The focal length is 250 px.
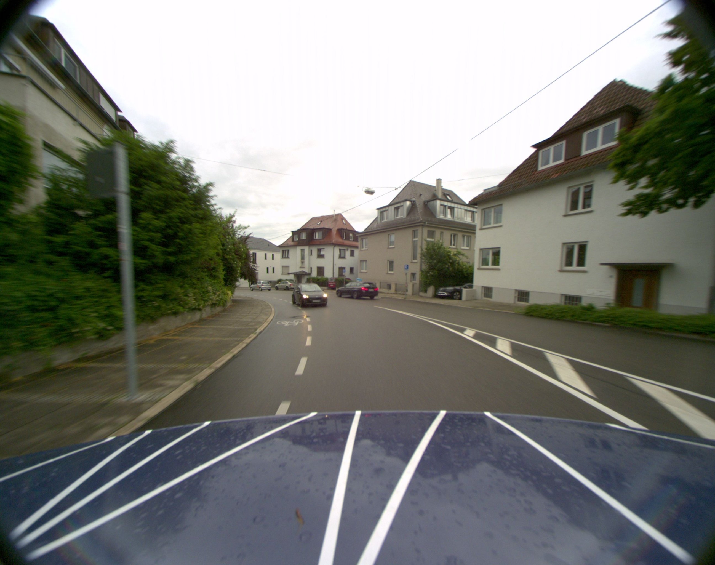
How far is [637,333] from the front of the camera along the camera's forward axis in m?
8.26

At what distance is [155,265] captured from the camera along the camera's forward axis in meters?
5.62

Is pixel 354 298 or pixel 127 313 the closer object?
pixel 127 313

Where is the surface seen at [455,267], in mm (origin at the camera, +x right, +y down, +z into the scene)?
(8404, -1561, 21819)

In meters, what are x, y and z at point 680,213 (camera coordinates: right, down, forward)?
(11.37, -2.53, 8.87)

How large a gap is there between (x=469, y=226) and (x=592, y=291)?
58.5 feet

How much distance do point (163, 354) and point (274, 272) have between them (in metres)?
52.4

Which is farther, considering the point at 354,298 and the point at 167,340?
the point at 354,298

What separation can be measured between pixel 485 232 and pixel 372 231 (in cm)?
1522

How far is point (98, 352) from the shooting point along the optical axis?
4997 millimetres

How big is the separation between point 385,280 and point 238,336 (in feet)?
78.1

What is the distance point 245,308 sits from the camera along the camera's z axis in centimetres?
1512

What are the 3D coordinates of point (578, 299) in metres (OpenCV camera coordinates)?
(11.62, 0.74, 13.27)

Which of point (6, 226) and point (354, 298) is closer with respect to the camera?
point (6, 226)

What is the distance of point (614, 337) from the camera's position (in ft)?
29.4

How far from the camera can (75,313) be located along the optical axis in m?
4.25

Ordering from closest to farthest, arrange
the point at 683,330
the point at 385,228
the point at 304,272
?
the point at 683,330, the point at 385,228, the point at 304,272

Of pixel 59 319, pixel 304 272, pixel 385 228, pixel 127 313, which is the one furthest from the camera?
pixel 304 272

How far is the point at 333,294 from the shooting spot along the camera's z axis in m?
27.5

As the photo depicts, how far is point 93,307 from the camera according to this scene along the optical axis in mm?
4642

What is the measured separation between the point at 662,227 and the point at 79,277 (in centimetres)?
1913

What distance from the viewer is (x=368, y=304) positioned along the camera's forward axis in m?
16.8

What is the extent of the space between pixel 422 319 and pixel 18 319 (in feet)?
34.1
